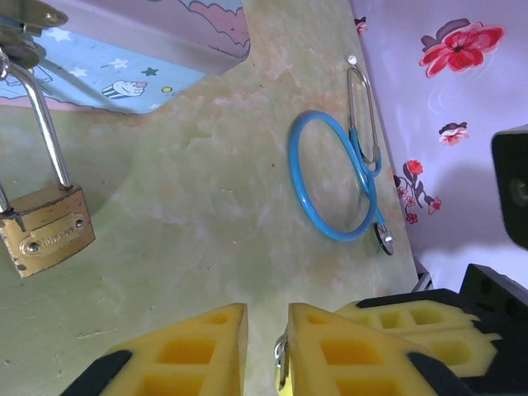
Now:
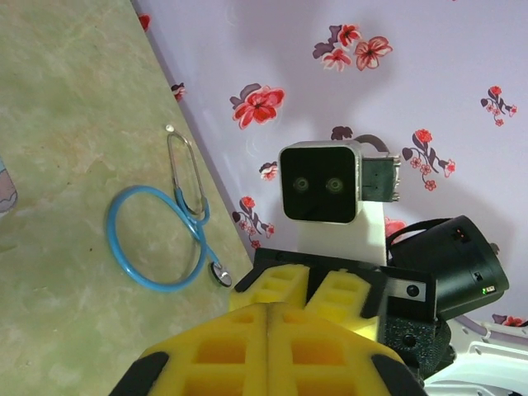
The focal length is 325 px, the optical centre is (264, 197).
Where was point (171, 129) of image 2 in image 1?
[353, 61]
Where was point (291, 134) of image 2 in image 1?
[498, 89]
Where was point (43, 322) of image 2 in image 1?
[225, 228]
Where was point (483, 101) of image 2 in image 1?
out of view
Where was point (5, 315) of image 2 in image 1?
[195, 207]
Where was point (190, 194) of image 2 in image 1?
[363, 139]
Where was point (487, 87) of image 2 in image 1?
out of view
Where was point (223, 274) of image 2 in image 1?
[387, 239]
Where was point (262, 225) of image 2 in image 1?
[426, 198]
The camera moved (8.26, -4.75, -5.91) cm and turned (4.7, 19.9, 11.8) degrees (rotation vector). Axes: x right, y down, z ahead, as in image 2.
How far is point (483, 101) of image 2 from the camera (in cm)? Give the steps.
Same point in image 1: out of view, so can't triangulate
Estimated depth ≈ 58.7 cm
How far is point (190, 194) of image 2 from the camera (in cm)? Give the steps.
Same point in image 1: (363, 139)
Lens distortion: small
Without the rotation = (363, 139) rotated by (-4.7, -19.9, -11.8) degrees = (237, 161)
Parallax in x = 237 - 190 = 47 px
Pixels from centre = 237 - 264 = -27 px
Depth = (focal length × move right - pixels from centre × move ahead) / parallax = (325 × 8.26 - (-27) × (-5.91)) / 47 = (2684.5 - 159.57) / 47 = 2524.93 / 47 = 53.7 cm
